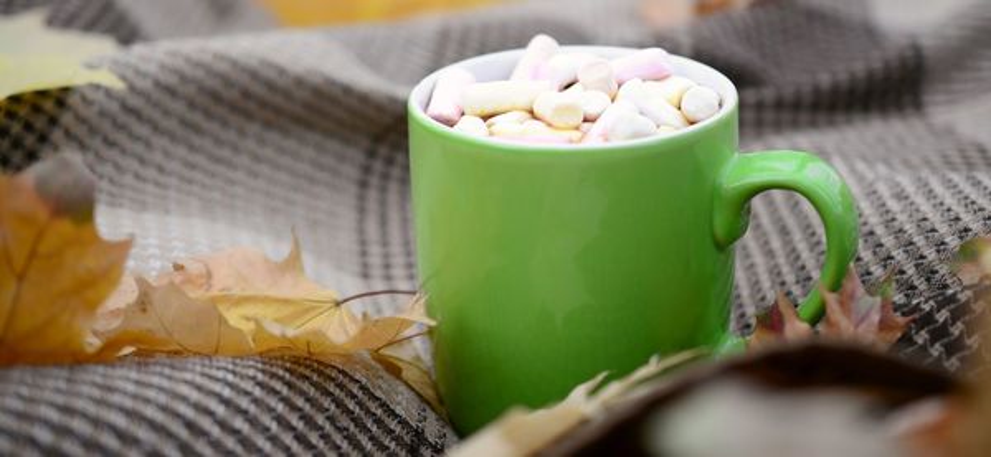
The depth of the curled dry leaf seen at [253, 314] is 0.443 m.
The white marshmallow seen at [501, 96] sits 0.423 m from the camera.
Seen from the camera, the green mug seen at [590, 244] lies at a depth of 0.404 m.
A string stretched from the green mug seen at [590, 244] to the white marshmallow seen at [501, 96] would measure 0.047 m.
The photo places the pink marshmallow seen at [641, 65] at a depth of 0.433 m.
The camera is separated from the mug rim by 0.392 m.
